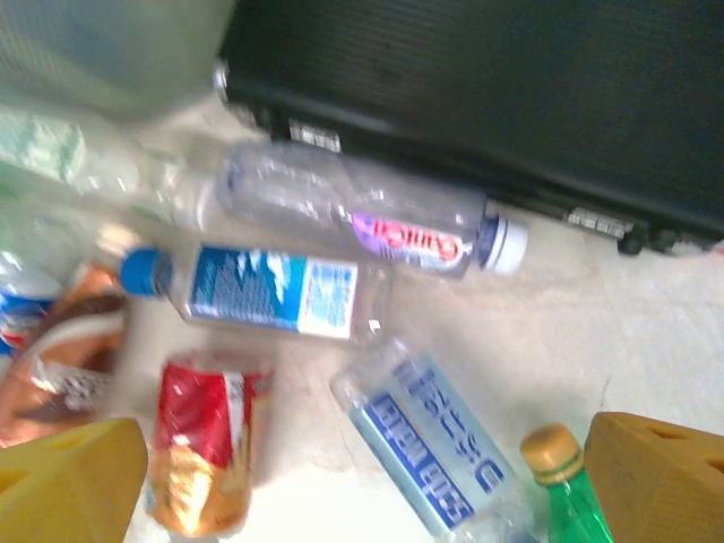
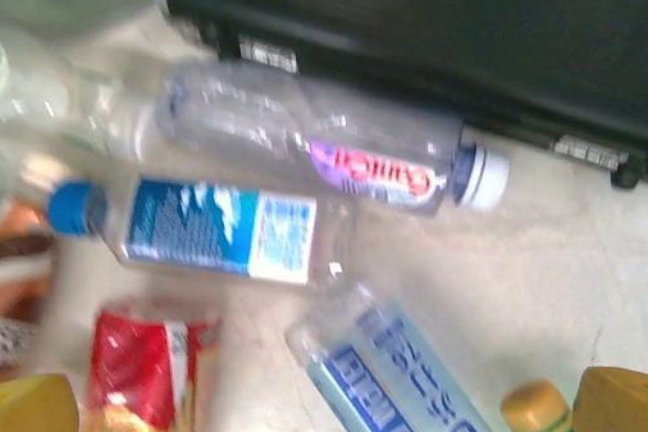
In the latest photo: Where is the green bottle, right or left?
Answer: right
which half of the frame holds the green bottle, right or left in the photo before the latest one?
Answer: right
